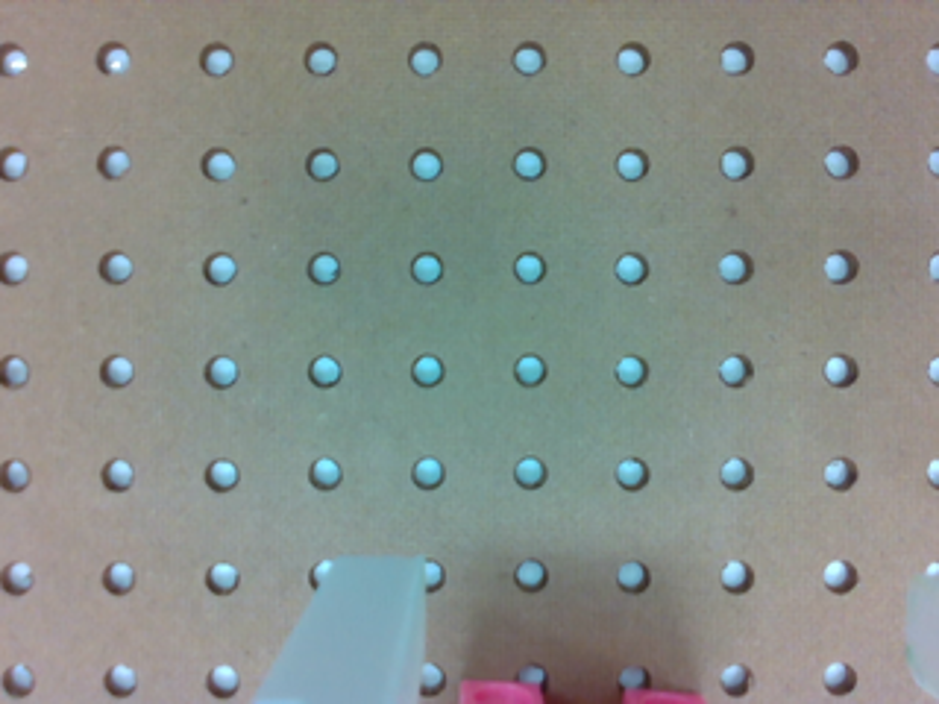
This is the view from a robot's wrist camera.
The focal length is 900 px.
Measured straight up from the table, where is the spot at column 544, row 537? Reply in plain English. Its height is 0 inches.
